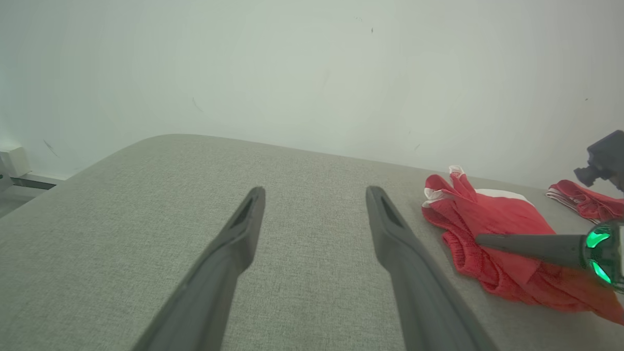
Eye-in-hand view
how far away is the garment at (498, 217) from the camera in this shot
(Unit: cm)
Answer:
Roughly 27.6 centimeters.
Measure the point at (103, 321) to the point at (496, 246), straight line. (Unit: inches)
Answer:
Estimated: 13.6 inches.
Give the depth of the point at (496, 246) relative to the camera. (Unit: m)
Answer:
I'd estimate 0.236 meters.
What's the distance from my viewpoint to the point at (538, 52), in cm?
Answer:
That's 58.1 centimeters.
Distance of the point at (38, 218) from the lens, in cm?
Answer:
26.0 centimeters from the camera.
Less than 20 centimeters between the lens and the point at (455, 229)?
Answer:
no
